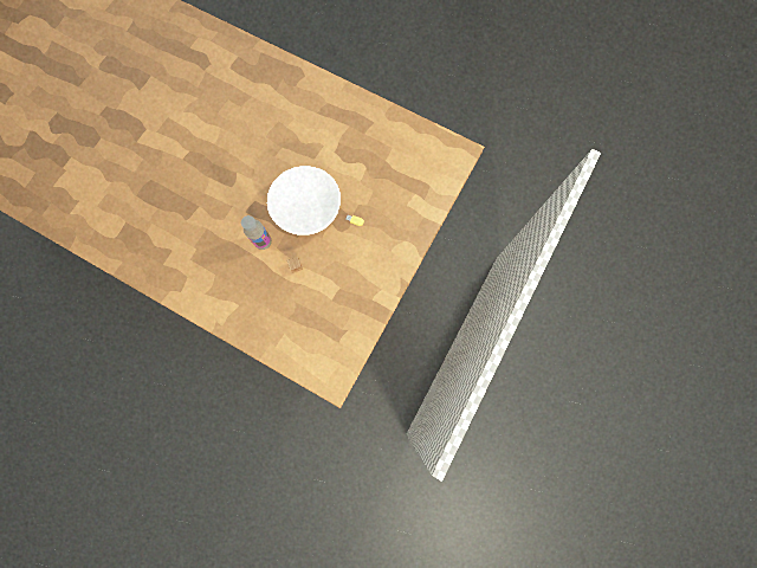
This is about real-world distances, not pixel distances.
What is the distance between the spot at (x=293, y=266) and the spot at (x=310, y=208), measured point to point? about 15.5 cm
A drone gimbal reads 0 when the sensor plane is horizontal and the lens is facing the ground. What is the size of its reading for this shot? about 14 deg
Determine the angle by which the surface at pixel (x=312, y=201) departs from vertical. about 88 deg
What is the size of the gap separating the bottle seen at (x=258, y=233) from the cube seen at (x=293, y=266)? about 6.3 cm
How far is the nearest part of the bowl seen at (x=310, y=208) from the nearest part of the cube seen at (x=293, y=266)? about 4.9 cm
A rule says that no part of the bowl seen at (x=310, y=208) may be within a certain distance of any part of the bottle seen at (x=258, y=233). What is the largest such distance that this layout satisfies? about 2.6 cm
